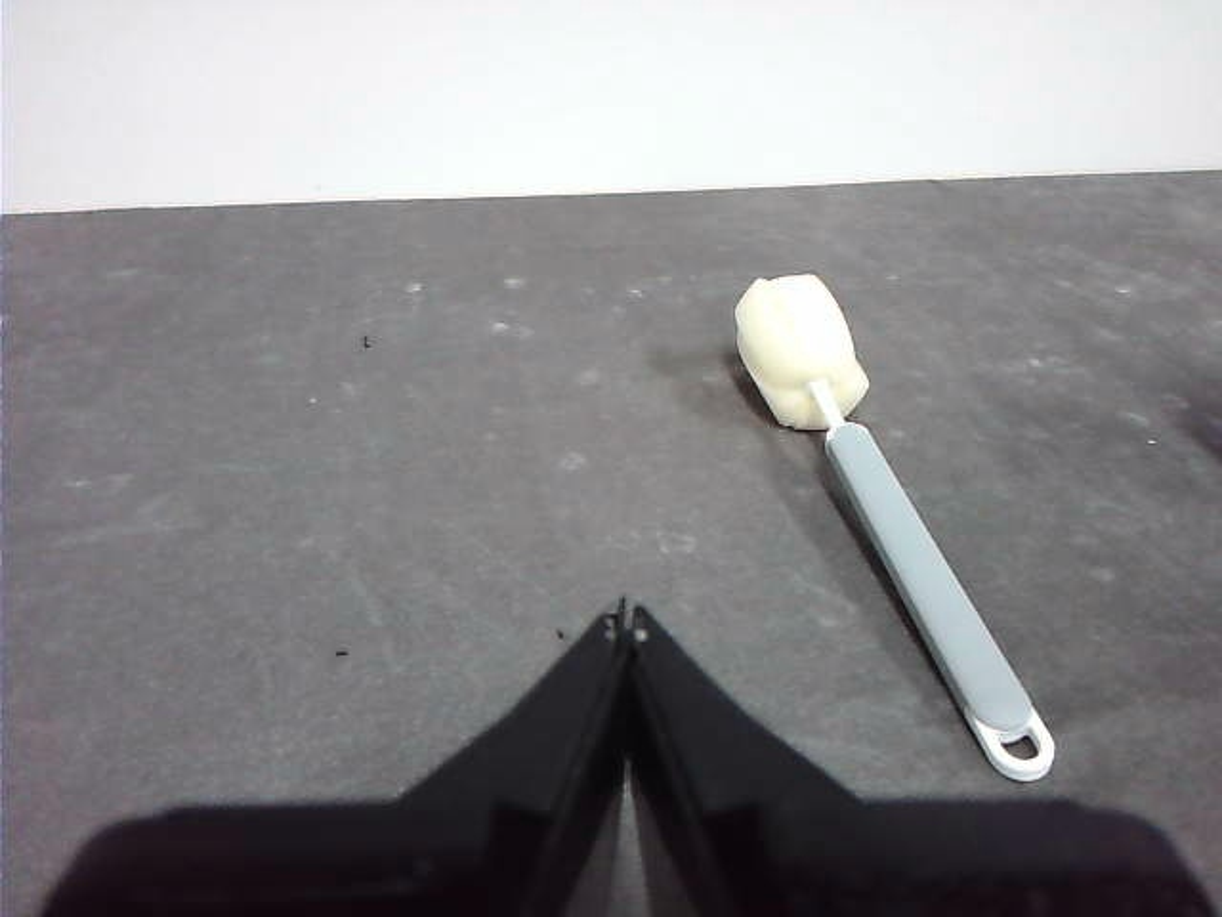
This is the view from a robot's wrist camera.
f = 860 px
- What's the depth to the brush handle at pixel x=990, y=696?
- Approximately 265 mm.
